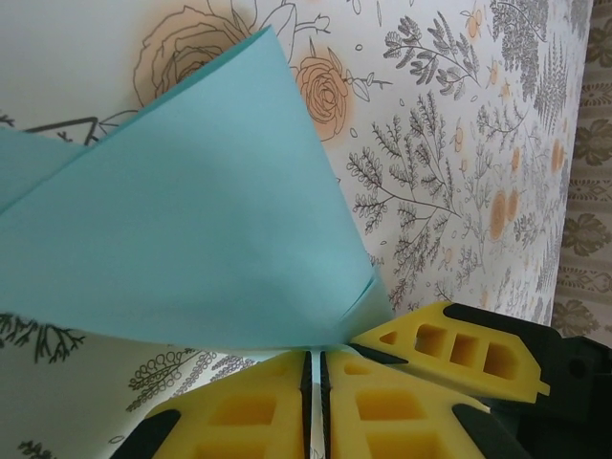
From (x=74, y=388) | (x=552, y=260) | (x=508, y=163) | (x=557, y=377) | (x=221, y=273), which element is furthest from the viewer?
(x=552, y=260)

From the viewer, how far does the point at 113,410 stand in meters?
0.083

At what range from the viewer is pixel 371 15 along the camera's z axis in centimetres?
13.6

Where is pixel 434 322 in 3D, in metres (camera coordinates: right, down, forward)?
(0.046, 0.034, 0.136)

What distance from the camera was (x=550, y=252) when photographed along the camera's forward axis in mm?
490

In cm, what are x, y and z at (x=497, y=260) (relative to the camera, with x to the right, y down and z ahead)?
(15.4, 2.5, 30.2)

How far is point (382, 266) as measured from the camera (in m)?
0.164

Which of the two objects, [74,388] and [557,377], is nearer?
[74,388]

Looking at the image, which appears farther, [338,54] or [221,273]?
[338,54]

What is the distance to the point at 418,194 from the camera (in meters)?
0.181

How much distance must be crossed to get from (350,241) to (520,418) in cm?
9.7

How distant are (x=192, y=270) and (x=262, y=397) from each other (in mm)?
37

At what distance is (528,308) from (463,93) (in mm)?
325

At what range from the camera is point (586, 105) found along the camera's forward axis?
554mm

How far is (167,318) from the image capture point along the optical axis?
0.296 feet

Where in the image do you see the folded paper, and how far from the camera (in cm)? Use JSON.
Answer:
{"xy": [191, 239], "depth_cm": 9.1}

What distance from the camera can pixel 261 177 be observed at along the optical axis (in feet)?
0.341

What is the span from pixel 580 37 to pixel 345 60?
50.0 centimetres
